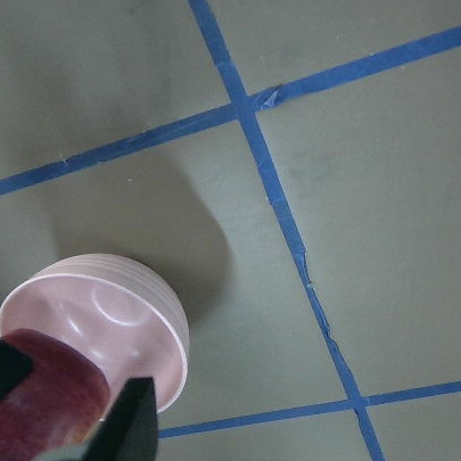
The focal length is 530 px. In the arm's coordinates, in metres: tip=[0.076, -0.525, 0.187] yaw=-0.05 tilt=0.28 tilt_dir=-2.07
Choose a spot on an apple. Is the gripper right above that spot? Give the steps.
Apple: at (23, 411)
Where the gripper would land: (331, 184)
Gap right in the image ≈ -0.140 m
Gap up in the image ≈ -0.067 m
Image right, in the arm's axes = (cos(yaw), sin(yaw)) = (cos(-0.05), sin(-0.05)) = (0.999, -0.050)
Image up, in the arm's axes = (-sin(yaw), cos(yaw)) = (0.050, 0.999)
Move = gap right × image right + gap up × image up = -0.140 × (0.999, -0.050) + (-0.067) × (0.050, 0.999) = (-0.143, -0.060) m
New position = tip + move = (0.076, -0.525) + (-0.143, -0.060) = (-0.067, -0.585) m
Length of the move = √((-0.143)² + (-0.060)²) = 0.155 m
Lined up (within 0.02 m)? 0.155 ≥ 0.02, so no
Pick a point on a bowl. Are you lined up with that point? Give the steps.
Bowl: at (101, 309)
Where the gripper would land: (331, 184)
Gap right in the image ≈ -0.159 m
Gap up in the image ≈ -0.089 m
Image right, in the arm's axes = (cos(yaw), sin(yaw)) = (cos(-0.05), sin(-0.05)) = (0.999, -0.050)
Image up, in the arm's axes = (-sin(yaw), cos(yaw)) = (0.050, 0.999)
Move = gap right × image right + gap up × image up = -0.159 × (0.999, -0.050) + (-0.089) × (0.050, 0.999) = (-0.163, -0.081) m
New position = tip + move = (0.076, -0.525) + (-0.163, -0.081) = (-0.087, -0.606) m
Length of the move = √((-0.163)² + (-0.081)²) = 0.182 m
Lined up (within 0.02 m)? 0.182 ≥ 0.02, so no
